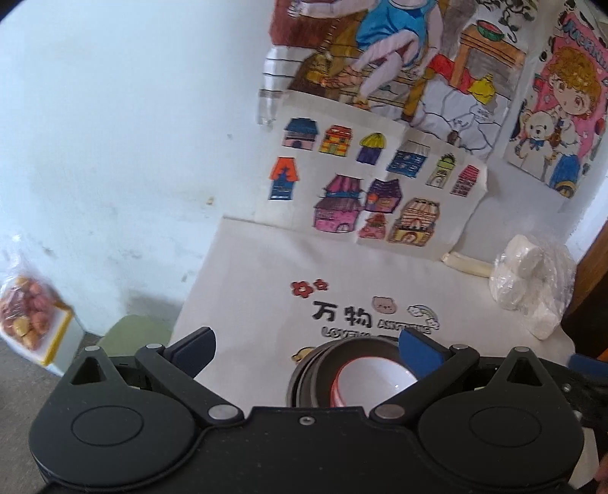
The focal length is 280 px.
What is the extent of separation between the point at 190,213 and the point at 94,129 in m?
0.254

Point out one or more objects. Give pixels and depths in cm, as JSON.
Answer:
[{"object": "metal bowl", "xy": [322, 365], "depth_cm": 26.1}, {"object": "green stool", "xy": [132, 334], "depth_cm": 54.7}, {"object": "white printed tablecloth", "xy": [258, 281], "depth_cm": 40.1}]

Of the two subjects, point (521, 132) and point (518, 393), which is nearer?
point (518, 393)

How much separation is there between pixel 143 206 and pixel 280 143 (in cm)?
29.2

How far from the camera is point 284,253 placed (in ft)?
1.481

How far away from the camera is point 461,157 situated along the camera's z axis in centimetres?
38.8

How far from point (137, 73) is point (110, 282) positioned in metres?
0.543

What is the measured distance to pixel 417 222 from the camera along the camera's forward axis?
47.9cm

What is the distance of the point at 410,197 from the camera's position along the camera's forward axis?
449mm

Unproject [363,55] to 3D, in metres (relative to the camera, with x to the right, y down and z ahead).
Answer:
(0.074, -0.275, 0.299)

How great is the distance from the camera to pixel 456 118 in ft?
1.137

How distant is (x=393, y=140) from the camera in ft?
1.247

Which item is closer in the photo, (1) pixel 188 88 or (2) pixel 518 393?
(2) pixel 518 393

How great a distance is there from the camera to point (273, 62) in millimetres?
306

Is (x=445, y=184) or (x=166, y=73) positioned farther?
(x=445, y=184)

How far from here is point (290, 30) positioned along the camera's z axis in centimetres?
27.3

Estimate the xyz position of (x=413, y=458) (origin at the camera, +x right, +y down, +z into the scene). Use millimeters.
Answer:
(21, 39, 43)

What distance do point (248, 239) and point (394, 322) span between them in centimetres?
26.2
